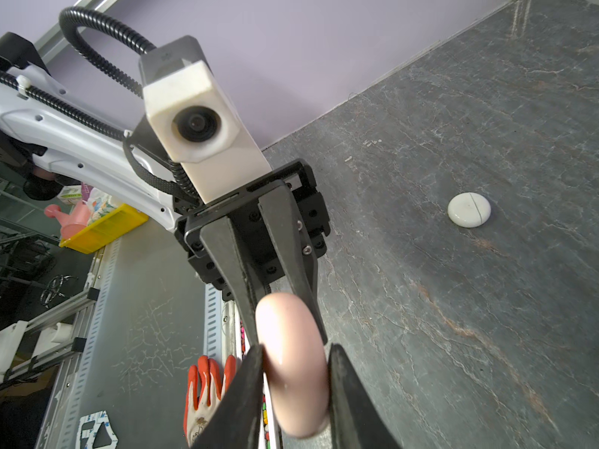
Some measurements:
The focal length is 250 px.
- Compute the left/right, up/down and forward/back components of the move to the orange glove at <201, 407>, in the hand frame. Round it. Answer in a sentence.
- The orange glove at <201, 407> is 14 cm left, 32 cm down and 16 cm forward.
